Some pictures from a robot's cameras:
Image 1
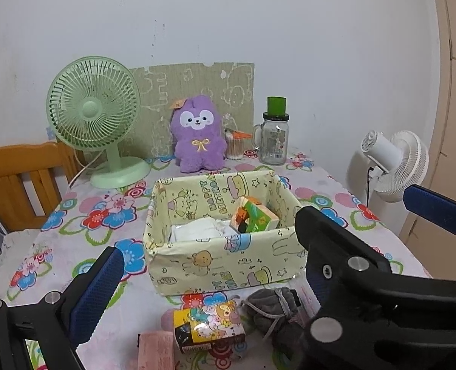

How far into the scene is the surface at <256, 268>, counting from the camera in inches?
10.5
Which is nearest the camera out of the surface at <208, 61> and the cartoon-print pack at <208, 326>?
cartoon-print pack at <208, 326>
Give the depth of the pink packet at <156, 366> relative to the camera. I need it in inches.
7.1
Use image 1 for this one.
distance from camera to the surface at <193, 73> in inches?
24.5
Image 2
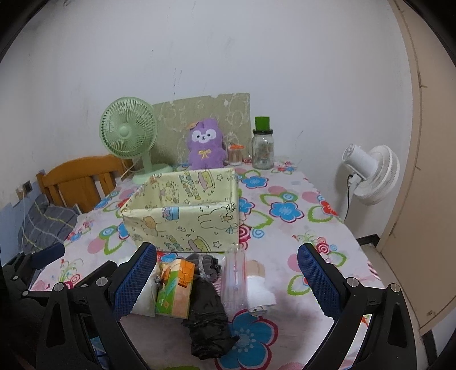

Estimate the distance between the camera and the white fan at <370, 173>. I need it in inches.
21.7
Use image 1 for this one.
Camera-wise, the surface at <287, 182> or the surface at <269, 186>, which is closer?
surface at <269, 186>
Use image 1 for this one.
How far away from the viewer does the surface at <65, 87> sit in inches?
14.3
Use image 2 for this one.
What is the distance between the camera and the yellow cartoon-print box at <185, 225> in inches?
10.2
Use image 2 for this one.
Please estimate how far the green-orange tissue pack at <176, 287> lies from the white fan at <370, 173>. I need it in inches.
31.0
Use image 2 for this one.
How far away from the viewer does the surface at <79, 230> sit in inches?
14.3
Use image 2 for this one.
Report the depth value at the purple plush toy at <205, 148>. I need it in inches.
23.8
